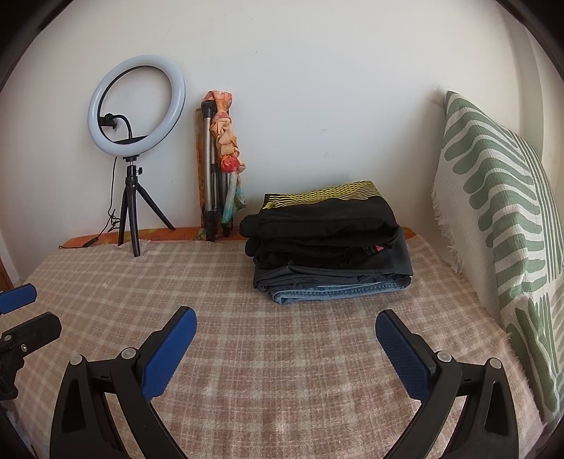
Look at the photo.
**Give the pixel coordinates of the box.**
I don't see any box in this image.

**the depth at the spot at (258, 167)?**
478 mm

**How far is the checked bedspread at (268, 353) from me, looking through this camera?**
240 mm

**How much more distant than the spot at (411, 287) is the spot at (231, 238)?**
151 mm

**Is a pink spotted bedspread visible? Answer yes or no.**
No

